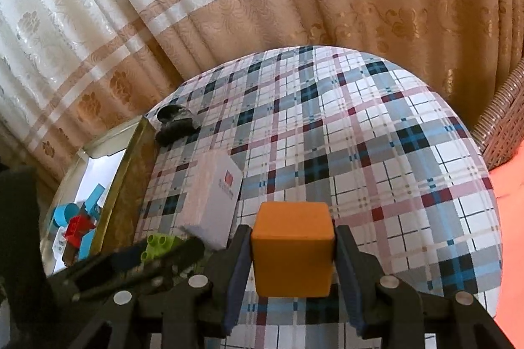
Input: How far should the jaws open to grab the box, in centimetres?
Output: ~4.4 centimeters
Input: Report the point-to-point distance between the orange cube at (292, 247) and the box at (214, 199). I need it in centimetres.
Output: ~10.0 centimeters
